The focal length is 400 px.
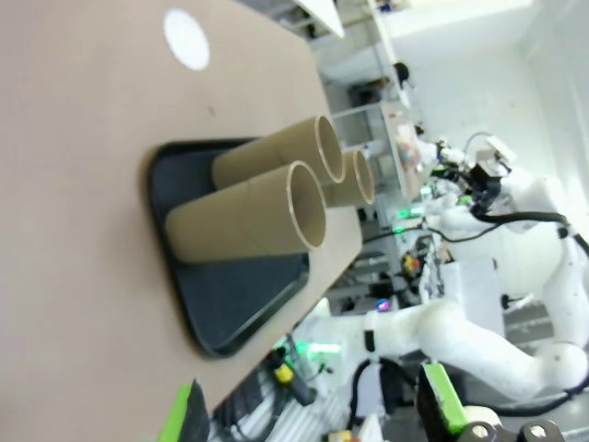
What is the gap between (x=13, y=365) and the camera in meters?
0.232

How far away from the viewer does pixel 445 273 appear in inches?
97.74

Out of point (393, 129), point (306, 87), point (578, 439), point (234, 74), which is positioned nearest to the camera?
point (234, 74)

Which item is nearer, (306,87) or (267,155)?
(267,155)

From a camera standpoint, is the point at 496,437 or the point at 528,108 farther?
the point at 528,108

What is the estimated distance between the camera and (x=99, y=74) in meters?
0.363

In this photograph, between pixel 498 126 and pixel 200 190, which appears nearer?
pixel 200 190

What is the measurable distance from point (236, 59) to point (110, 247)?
0.427 meters

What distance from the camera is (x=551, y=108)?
13.585ft

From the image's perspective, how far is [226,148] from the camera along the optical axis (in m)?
0.558

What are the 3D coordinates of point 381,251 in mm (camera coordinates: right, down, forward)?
(553, 191, 2466)

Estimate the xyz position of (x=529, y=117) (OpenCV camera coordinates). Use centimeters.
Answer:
(306.0, -136.9, 443.6)

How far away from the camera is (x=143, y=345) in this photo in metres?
0.358

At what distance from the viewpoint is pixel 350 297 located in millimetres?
2862

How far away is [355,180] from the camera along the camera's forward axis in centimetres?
56.4

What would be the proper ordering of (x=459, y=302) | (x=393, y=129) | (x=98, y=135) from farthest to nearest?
(x=459, y=302) > (x=393, y=129) > (x=98, y=135)

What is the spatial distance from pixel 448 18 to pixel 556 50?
4.721ft

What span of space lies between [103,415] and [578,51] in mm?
4545

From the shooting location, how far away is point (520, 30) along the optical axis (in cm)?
386.7

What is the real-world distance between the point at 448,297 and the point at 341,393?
1.505 metres

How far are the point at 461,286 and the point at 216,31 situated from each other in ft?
7.422

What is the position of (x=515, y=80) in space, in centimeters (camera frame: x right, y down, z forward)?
(287.3, -184.6, 440.0)

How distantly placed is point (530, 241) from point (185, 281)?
516.6 centimetres
